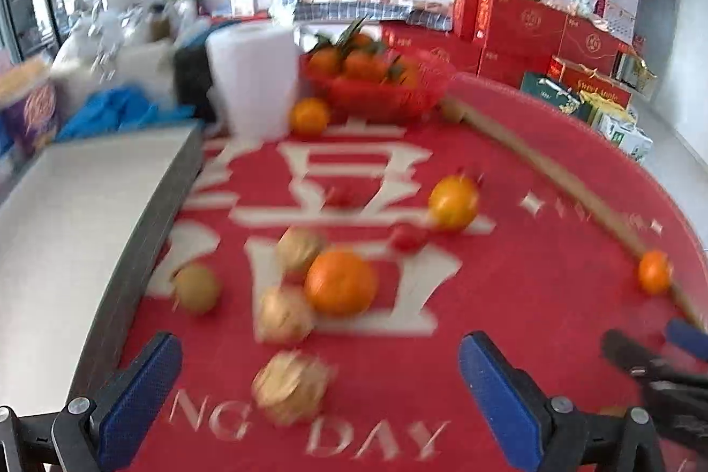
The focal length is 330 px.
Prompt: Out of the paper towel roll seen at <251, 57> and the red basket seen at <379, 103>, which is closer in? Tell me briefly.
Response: the paper towel roll

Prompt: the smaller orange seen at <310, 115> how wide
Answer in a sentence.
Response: I'd estimate 3.4 centimeters.

